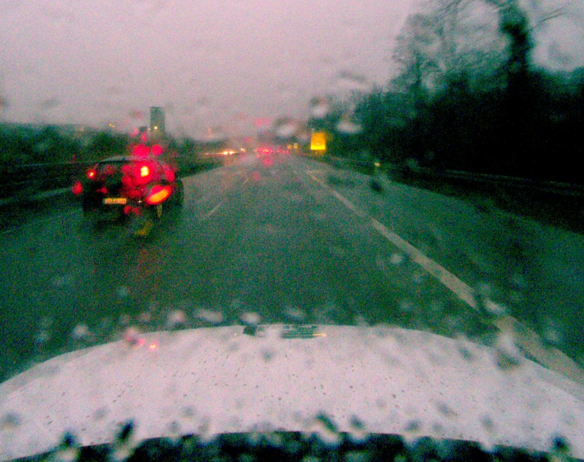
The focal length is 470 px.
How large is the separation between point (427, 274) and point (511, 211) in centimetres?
665

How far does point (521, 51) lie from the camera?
2697 cm

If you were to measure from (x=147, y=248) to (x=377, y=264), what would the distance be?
11.5ft

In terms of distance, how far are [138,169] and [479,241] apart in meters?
6.20

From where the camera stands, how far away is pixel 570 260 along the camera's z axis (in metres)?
6.67

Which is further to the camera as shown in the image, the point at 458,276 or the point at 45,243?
the point at 45,243

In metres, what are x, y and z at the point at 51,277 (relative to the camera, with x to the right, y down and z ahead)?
(-2.96, 0.55, 5.82)

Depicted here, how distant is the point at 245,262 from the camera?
6569 millimetres

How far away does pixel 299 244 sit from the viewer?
773 cm

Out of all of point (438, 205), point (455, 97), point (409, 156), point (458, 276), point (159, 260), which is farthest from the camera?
point (455, 97)

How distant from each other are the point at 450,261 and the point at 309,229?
3.12m

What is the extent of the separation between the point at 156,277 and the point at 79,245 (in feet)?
11.2

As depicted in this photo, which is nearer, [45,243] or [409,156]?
[45,243]

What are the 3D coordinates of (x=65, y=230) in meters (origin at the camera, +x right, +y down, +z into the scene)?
(-4.18, -0.02, 8.59)

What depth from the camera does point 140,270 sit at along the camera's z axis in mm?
6175

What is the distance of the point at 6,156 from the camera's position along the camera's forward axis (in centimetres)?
1014

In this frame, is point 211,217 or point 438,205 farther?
point 438,205

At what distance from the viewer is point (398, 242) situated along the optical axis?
25.4 ft

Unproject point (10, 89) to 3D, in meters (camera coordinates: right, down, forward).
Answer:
(-6.26, -3.06, 9.77)

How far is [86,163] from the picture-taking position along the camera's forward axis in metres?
8.62

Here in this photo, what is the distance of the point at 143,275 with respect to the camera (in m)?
5.94

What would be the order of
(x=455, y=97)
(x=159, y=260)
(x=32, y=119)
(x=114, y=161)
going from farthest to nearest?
(x=455, y=97) → (x=32, y=119) → (x=114, y=161) → (x=159, y=260)

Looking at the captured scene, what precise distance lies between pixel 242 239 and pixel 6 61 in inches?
272
